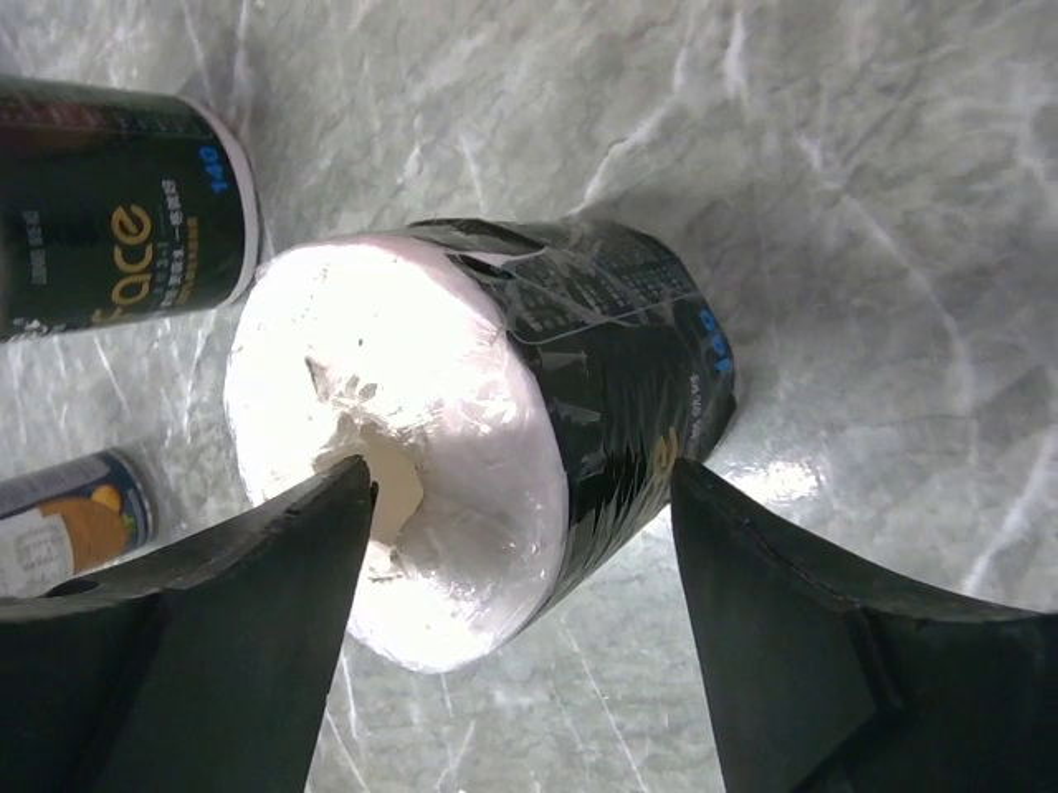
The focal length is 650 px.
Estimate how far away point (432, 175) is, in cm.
24.1
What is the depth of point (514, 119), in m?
0.22
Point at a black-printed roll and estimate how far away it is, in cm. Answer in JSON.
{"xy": [523, 375], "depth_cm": 11.3}
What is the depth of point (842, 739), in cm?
6.5
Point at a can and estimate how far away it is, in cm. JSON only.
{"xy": [129, 222], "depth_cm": 25.0}
